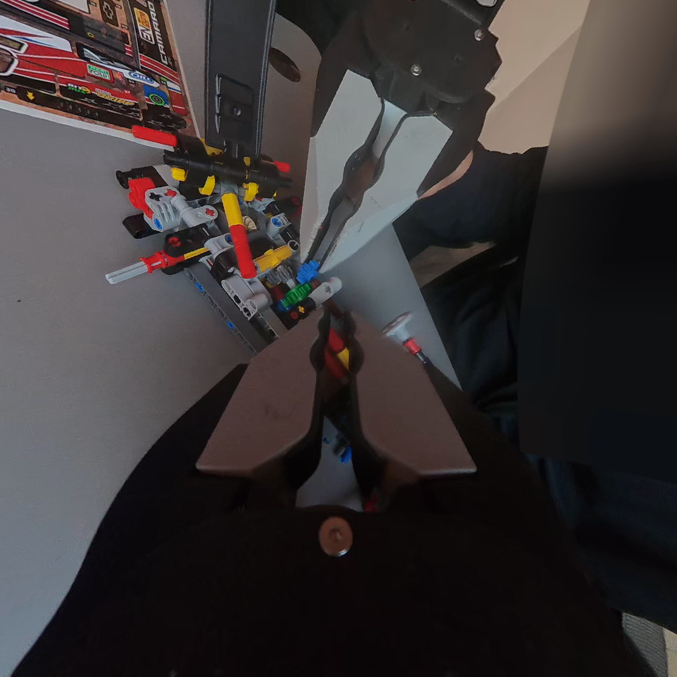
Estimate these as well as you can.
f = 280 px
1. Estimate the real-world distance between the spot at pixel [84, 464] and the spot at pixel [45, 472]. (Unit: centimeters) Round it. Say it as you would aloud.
One centimetre
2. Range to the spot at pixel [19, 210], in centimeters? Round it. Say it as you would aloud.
Twelve centimetres
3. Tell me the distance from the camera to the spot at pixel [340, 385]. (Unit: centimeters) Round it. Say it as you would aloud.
Fifteen centimetres
